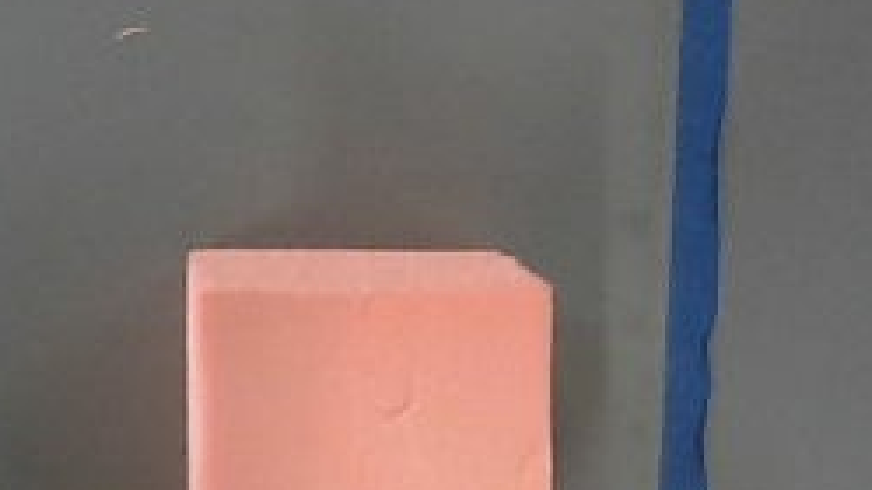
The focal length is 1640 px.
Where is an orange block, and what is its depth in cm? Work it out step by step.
Pixel: (369, 386)
Edge pixels: (190, 467), (548, 467)
Apparent span = 548 − 190 = 358 px
Physical span ≈ 5.7 cm
Distance = focal length × physical span ÷ apparent span = 1640 × 5.7 ÷ 358 = 26.1 cm
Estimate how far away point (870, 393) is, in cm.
32.5
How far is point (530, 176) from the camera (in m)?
0.320
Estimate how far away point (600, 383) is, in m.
0.323
